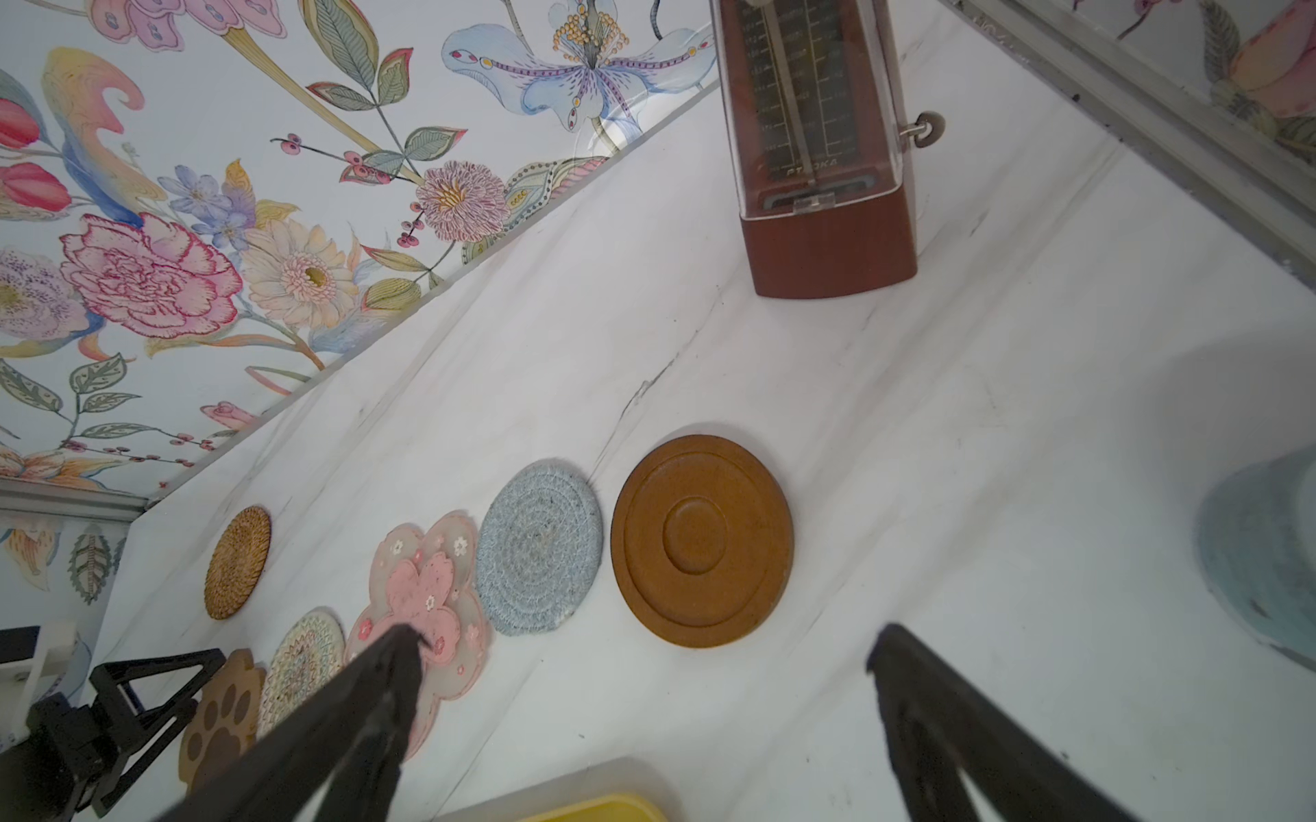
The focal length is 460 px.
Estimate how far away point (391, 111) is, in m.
0.397
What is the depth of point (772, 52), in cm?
18.7
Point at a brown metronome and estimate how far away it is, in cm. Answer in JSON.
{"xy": [806, 55], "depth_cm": 18.6}
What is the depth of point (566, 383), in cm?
36.2
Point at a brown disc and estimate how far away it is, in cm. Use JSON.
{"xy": [701, 518], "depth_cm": 26.6}
